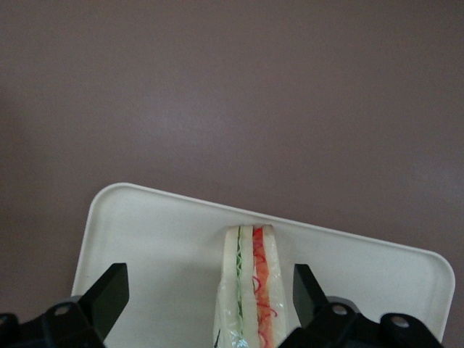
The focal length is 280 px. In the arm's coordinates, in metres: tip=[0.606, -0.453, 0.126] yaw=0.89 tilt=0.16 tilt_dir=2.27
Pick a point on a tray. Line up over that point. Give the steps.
Tray: at (167, 235)
Going straight down, the gripper lands at: (217, 228)
Offset right in the picture ≈ -0.052 m
Offset up in the picture ≈ -0.006 m
Picture right, in the arm's axes = (cos(yaw), sin(yaw)) = (cos(0.89), sin(0.89)) = (0.629, 0.777)
Picture up, in the arm's axes = (-sin(yaw), cos(yaw)) = (-0.777, 0.629)
Move = offset right × picture right + offset up × picture up = -0.052 × (0.629, 0.777) + (-0.006) × (-0.777, 0.629) = (-0.028, -0.044) m
Goal = tip + move = (0.606, -0.453) + (-0.028, -0.044) = (0.578, -0.497) m
Length of the move = √((-0.028)² + (-0.044)²) = 0.052 m
Already lined up (within 0.02 m)? 0.052 ≥ 0.02, so no
